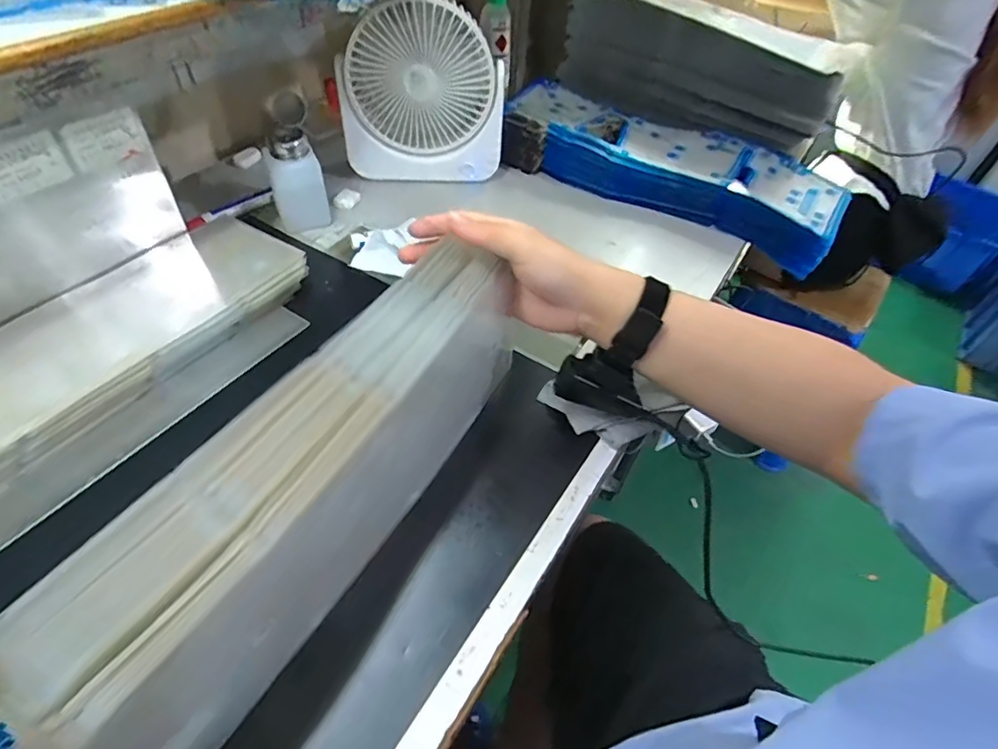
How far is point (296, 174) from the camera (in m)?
0.577
